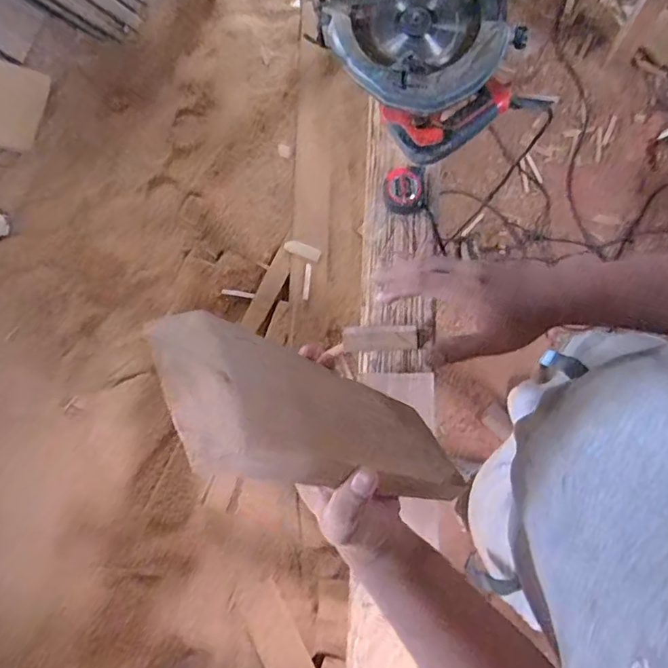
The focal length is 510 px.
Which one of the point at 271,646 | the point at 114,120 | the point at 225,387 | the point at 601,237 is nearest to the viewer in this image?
the point at 225,387

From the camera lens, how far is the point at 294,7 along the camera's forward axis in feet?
5.926

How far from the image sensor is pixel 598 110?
164.2 centimetres

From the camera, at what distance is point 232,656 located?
57.25 inches

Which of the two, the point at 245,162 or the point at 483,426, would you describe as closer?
the point at 483,426

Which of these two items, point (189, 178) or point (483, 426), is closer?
point (483, 426)

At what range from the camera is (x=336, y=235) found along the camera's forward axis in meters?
1.661

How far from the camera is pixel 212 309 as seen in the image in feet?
5.357

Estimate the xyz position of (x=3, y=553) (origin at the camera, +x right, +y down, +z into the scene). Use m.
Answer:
(-0.995, 0.668, 1.651)

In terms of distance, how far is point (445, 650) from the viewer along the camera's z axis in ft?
1.249

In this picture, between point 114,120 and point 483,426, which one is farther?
point 114,120

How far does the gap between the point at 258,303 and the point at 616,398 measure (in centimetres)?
132.8

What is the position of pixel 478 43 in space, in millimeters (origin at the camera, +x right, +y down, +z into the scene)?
(177, -352, 610)

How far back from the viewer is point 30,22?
1.813 metres

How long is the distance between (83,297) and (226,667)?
1164mm

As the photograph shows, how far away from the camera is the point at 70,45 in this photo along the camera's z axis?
1859 mm

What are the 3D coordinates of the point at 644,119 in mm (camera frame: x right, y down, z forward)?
(1048, -721, 1642)

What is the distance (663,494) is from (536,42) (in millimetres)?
1763

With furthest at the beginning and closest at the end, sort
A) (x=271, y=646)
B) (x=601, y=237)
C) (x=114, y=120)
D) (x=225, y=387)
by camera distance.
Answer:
(x=114, y=120) → (x=601, y=237) → (x=271, y=646) → (x=225, y=387)

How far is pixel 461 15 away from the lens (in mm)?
636

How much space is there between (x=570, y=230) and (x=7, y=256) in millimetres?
1743

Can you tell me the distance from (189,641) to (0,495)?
2.464 feet

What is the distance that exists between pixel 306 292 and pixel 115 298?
0.587 meters
